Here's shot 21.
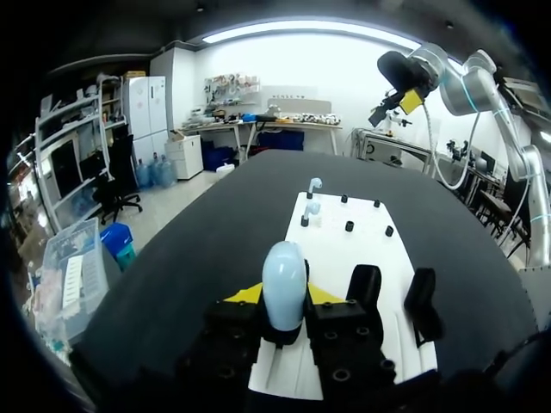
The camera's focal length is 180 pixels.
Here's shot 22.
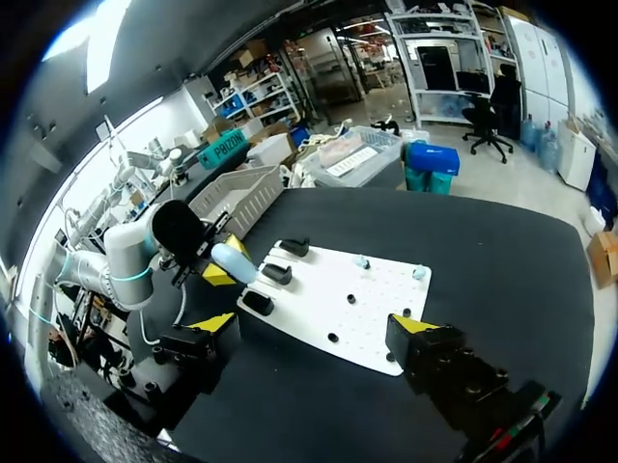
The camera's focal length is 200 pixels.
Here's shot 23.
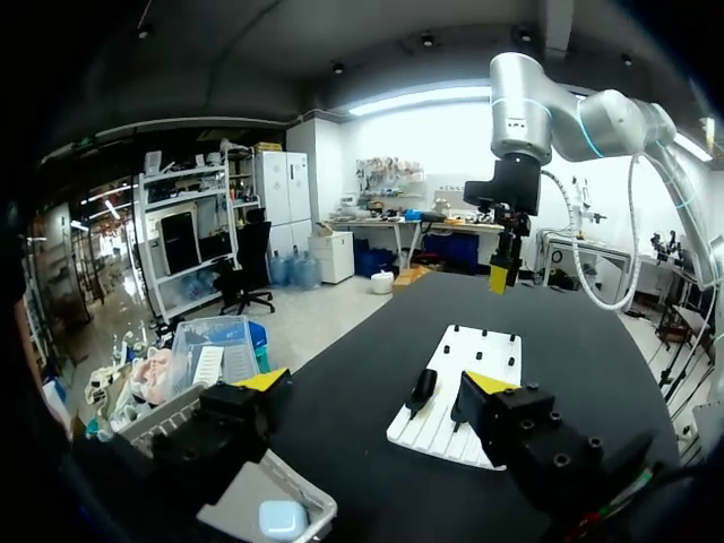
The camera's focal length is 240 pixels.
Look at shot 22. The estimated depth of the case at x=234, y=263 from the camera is 0.19 m.
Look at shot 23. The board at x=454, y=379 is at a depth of 0.33 m.
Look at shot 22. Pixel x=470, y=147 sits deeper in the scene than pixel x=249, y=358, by 1.34 m.
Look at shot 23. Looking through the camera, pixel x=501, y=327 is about 0.47 m away.
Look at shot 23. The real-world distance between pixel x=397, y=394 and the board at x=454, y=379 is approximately 0.09 m.
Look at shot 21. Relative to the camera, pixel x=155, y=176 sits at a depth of 2.11 m.
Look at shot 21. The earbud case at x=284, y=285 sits 0.08 m from the camera.
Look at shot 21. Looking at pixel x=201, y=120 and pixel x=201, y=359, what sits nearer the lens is pixel x=201, y=359.
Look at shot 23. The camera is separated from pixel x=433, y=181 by 3.01 m.
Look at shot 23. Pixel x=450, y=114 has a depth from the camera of 2.59 m.
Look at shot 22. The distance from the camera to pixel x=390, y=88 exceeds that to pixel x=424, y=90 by 1.78 m.
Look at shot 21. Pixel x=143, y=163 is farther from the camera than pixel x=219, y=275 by 1.96 m.
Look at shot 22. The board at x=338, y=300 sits 0.28 m from the camera.
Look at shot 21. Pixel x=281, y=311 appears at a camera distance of 0.08 m.
